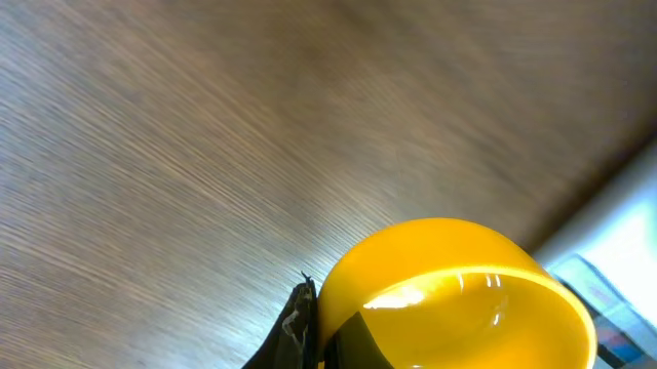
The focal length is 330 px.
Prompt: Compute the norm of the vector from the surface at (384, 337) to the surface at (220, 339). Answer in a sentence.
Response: The vector from the surface at (384, 337) to the surface at (220, 339) has a length of 4.9 inches.

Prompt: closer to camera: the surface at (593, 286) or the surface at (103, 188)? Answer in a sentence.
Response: Comparing how far the surface at (593, 286) and the surface at (103, 188) are from the camera, the nearer is the surface at (103, 188).

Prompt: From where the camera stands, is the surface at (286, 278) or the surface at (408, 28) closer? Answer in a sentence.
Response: Comparing how far the surface at (286, 278) and the surface at (408, 28) are from the camera, the nearer is the surface at (408, 28).

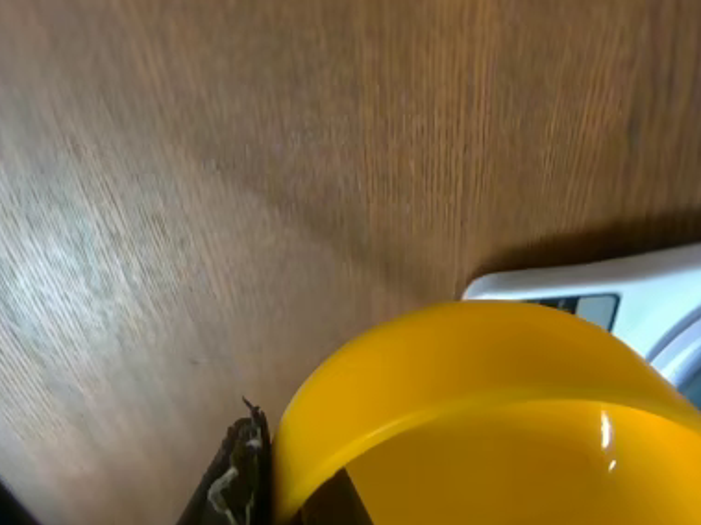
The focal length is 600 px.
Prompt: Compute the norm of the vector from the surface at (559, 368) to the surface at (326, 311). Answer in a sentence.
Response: The vector from the surface at (559, 368) to the surface at (326, 311) has a length of 7.7 inches.

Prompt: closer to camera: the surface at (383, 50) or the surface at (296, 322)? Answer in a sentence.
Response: Comparing how far the surface at (383, 50) and the surface at (296, 322) are from the camera, the nearer is the surface at (383, 50).

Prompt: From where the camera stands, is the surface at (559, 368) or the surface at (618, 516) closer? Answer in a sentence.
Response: Comparing how far the surface at (559, 368) and the surface at (618, 516) are from the camera, the nearer is the surface at (559, 368).

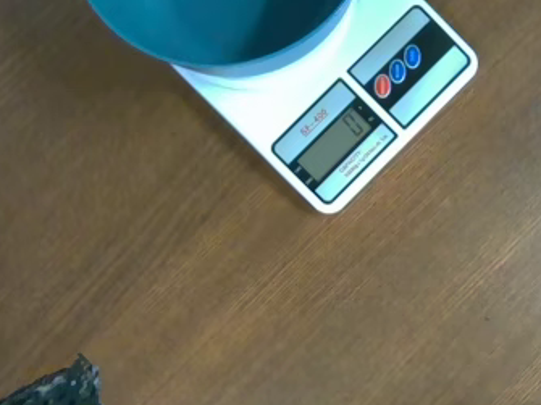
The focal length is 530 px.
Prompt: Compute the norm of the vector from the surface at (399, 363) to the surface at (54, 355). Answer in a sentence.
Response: The vector from the surface at (399, 363) to the surface at (54, 355) has a length of 9.4 inches.

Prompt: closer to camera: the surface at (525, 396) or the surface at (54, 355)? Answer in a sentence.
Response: Comparing how far the surface at (525, 396) and the surface at (54, 355) are from the camera, the nearer is the surface at (525, 396).

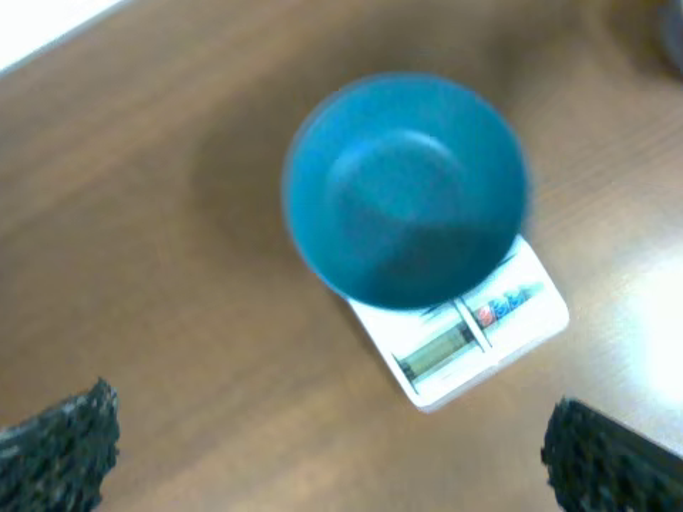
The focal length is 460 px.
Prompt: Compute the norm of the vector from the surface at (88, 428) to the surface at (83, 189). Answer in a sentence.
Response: The vector from the surface at (88, 428) to the surface at (83, 189) has a length of 16.4 inches.

